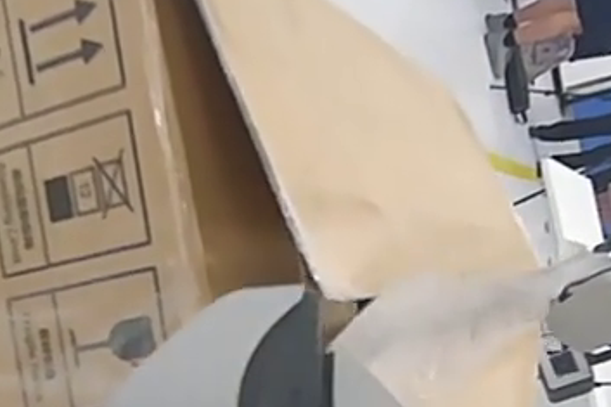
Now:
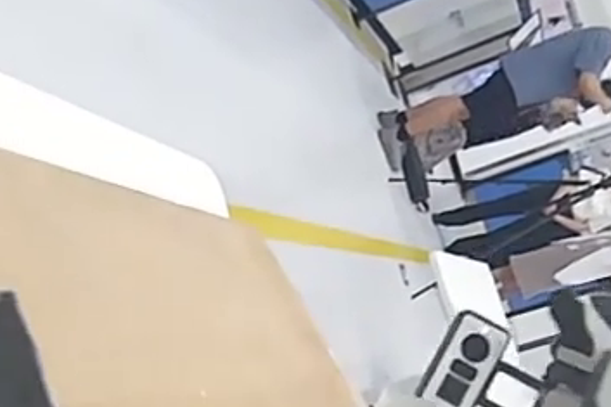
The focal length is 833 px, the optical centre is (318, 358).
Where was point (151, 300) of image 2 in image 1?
[413, 137]
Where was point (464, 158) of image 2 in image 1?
[568, 71]
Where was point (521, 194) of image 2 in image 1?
out of view
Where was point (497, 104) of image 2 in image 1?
out of view
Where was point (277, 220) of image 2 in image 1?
hidden
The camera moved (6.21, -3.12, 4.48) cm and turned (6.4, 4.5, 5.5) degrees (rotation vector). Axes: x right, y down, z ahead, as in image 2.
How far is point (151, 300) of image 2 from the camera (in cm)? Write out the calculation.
Same point in image 1: (413, 137)
Lens distortion: small
With the camera's turn undone = (413, 137) rotated by (-6.4, -4.5, -5.5) degrees = (329, 230)
Disparity in x = 329 - 151 = 178 px
Pixels from centre = 329 - 318 = 11 px
Depth = (focal length * move right - pixels from centre * move ahead) / disparity = (833 * 6.21 - 11 * 4.48) / 178 = (5172.93 - 49.28) / 178 = 5123.65 / 178 = 28.8 cm
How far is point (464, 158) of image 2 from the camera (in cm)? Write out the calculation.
Same point in image 1: (568, 71)
Lens distortion: small
With the camera's turn undone = (568, 71) rotated by (-6.4, -4.5, -5.5) degrees = (469, 158)
Disparity in x = 469 - 464 = 5 px, too small to triangulate
Depth ≈ 497.0 cm
